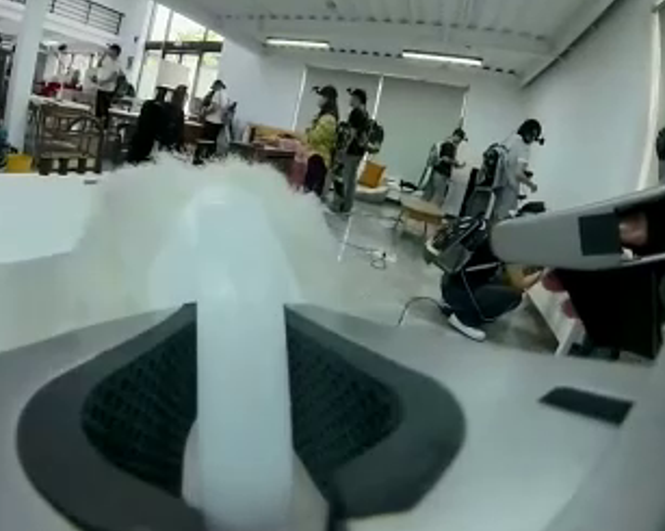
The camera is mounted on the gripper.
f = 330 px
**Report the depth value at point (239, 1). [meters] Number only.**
3.505

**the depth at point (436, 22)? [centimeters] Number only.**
363.0

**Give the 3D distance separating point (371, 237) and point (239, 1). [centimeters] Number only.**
378.3

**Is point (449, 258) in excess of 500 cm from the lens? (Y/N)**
N

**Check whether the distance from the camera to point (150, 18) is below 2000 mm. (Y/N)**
N

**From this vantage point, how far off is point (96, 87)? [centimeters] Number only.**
336.0

